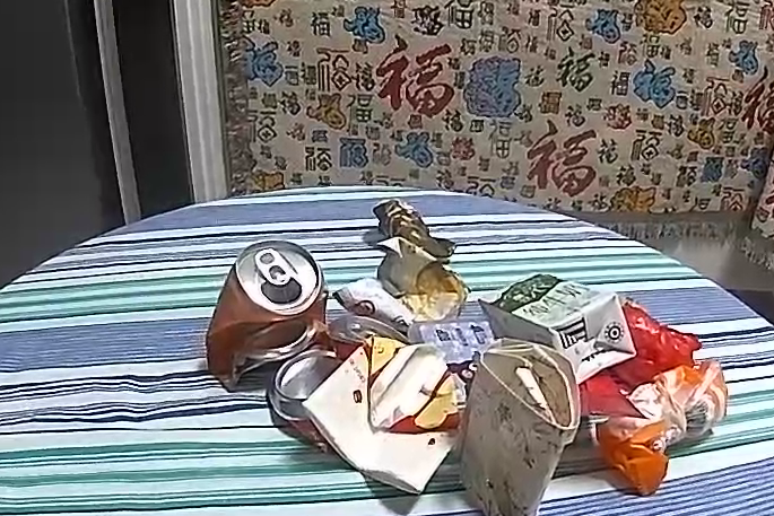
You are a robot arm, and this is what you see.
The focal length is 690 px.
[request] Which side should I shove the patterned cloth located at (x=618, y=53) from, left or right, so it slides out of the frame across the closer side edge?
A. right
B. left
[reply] B. left
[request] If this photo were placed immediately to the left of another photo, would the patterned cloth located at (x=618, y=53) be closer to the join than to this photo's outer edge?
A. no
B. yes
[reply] B. yes
